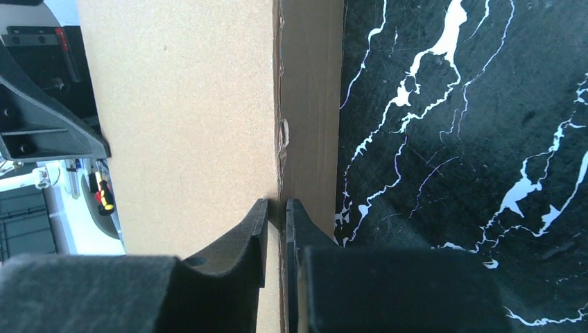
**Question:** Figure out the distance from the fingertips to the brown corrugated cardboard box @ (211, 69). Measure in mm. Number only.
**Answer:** 80

